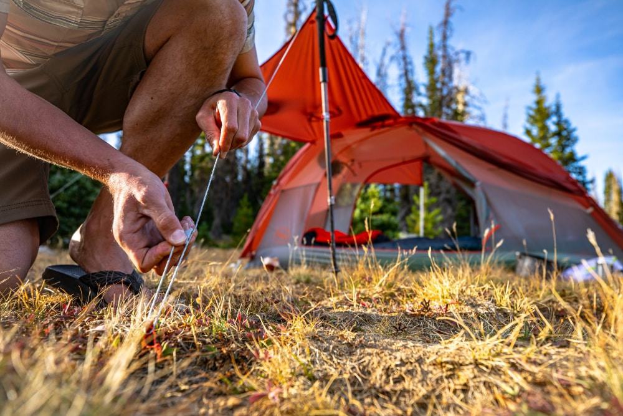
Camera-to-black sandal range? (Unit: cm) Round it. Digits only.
125
